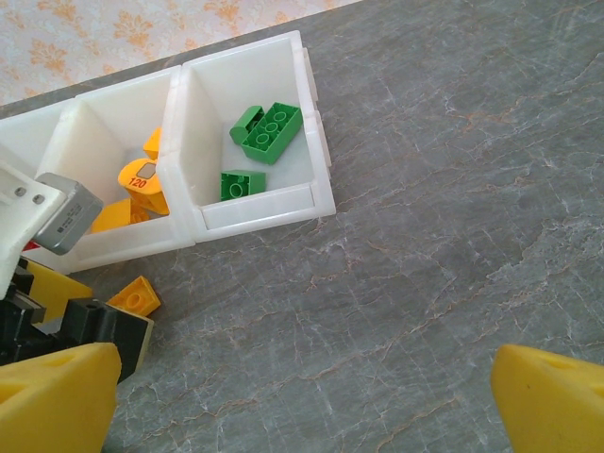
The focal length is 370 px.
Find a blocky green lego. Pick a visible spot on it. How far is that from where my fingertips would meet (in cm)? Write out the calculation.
Where the fingertips would meet: pixel (307, 362), depth ≈ 9.3 cm
Blocky green lego: pixel (238, 183), depth ≈ 33.6 cm
Ahead = object depth − fingertip depth = 33.6 − 9.3 = 24.3 cm
Right of the fingertips ≈ -6.2 cm
Down from the fingertips ≈ -7.1 cm
Straight-line distance = √(ahead² + right² + down²) = √(24.3² + (-6.2)² + (-7.1)²) = 26.1 cm
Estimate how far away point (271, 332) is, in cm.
27.9
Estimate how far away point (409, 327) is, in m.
0.257
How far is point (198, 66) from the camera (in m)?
0.357
